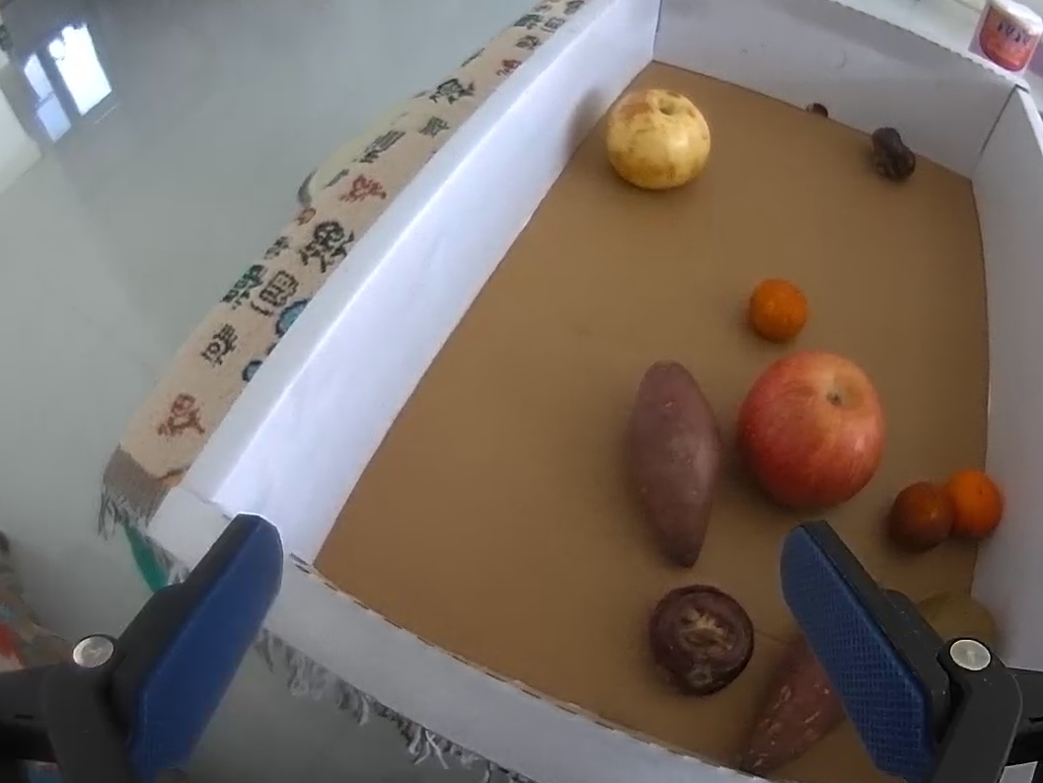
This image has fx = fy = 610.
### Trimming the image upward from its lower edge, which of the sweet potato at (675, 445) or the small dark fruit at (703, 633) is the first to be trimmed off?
the small dark fruit

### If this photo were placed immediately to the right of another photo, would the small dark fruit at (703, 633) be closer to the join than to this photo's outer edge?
no

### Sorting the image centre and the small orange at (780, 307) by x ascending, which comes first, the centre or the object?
the centre

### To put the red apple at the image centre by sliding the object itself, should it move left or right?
left

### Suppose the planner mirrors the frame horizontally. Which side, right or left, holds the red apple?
left

